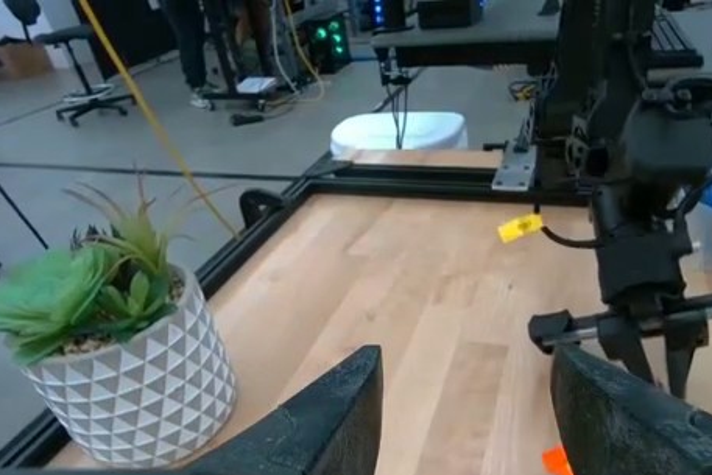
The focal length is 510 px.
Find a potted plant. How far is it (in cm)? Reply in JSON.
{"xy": [97, 310], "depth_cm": 34.4}
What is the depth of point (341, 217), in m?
0.718
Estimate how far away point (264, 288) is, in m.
0.593
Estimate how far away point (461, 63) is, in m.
1.013
